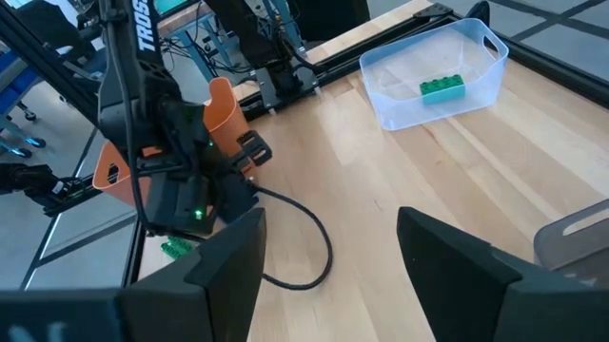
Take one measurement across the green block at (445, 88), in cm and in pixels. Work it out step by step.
Real size ~ 6.8 cm
Edge pixels: (421, 94), (463, 85)
Apparent size = sqrt((463 - 421)**2 + (94 - 85)**2) = 43 px
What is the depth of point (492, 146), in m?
0.413
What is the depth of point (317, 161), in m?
0.518
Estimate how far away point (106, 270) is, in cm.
170.5
